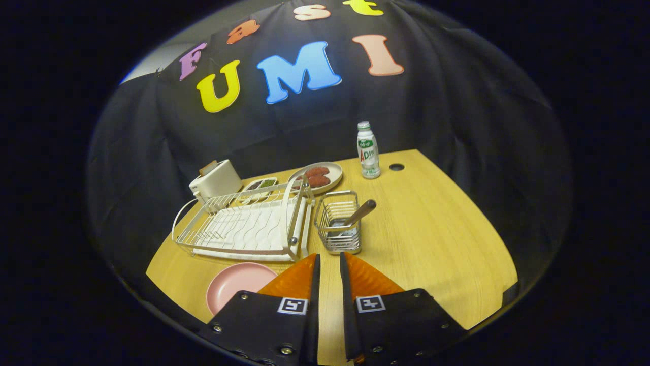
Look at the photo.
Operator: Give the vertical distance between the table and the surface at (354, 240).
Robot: 1 inch.
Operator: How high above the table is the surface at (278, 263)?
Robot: 0 inches.
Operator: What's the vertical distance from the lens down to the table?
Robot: 11 inches.
